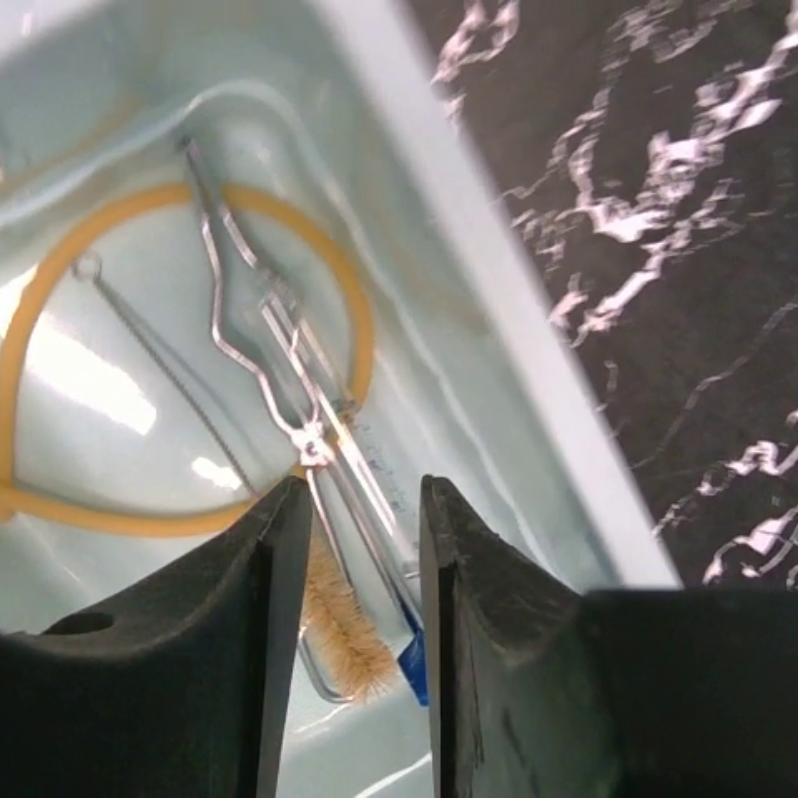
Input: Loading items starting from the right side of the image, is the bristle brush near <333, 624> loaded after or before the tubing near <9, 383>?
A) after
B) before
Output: B)
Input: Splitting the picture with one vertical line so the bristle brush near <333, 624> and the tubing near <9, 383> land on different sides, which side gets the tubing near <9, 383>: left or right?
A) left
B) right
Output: A)
